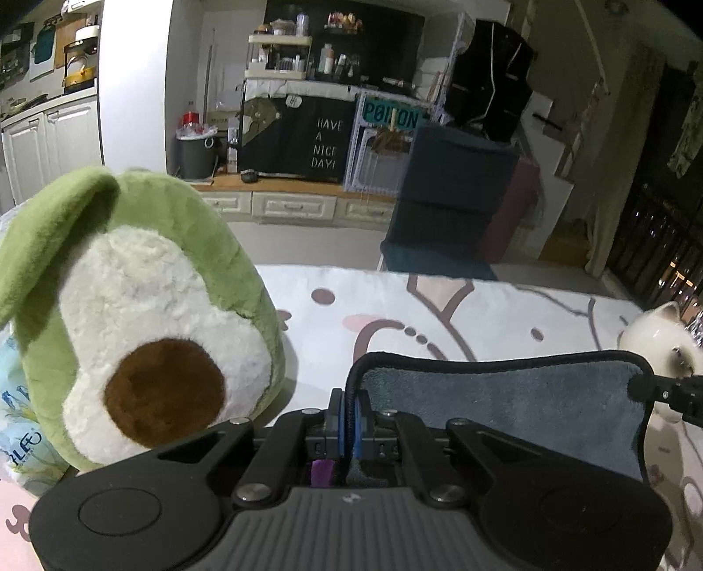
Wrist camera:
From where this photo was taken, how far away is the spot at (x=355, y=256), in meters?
Estimated at 1.743 meters.
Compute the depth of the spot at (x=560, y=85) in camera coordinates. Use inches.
The depth is 50.7 inches.
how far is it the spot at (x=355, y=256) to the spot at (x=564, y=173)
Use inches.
That's roughly 62.7 inches.
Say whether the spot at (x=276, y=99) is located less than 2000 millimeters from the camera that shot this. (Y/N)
Y
